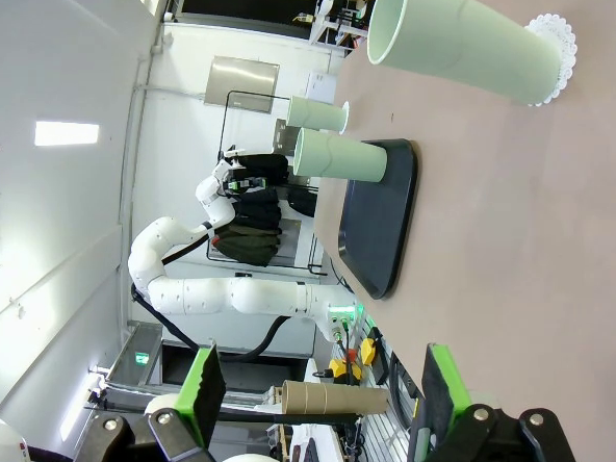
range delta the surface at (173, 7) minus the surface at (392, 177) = 3.22 m.
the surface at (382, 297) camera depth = 0.58 m.
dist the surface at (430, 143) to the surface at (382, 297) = 0.25 m.
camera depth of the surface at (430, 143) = 0.51 m.
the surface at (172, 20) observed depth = 3.86 m.
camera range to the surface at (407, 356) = 0.49 m.
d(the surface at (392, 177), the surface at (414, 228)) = 0.12 m.
